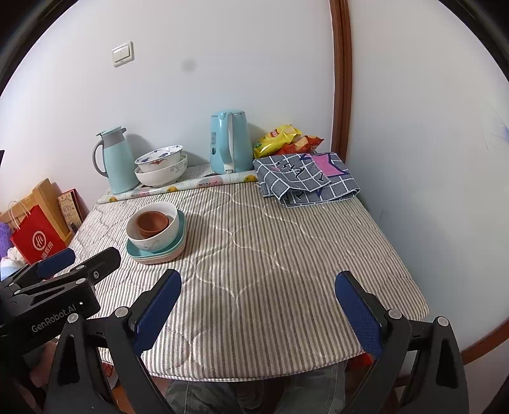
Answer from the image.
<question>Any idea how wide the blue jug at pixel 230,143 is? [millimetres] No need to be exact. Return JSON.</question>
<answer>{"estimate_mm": 125}</answer>
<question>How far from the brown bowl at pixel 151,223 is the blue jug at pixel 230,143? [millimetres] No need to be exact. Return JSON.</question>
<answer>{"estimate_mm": 322}</answer>
